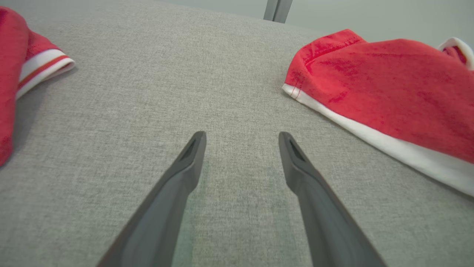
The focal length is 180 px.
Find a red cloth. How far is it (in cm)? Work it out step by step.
Position in the image: (395, 84)
Endpoints: (376, 129), (406, 39)
Size in pixels = sqrt((406 - 376)^2 + (129 - 39)^2) = 95 px
Physical size ≈ 7.7 cm
Distance = focal length * physical size / size in pixels = 180 * 7.7 / 95 = 14.6 cm
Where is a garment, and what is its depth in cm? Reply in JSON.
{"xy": [45, 66], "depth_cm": 13.2}
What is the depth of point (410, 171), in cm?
14.5
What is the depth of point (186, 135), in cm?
13.1
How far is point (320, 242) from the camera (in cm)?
5.9
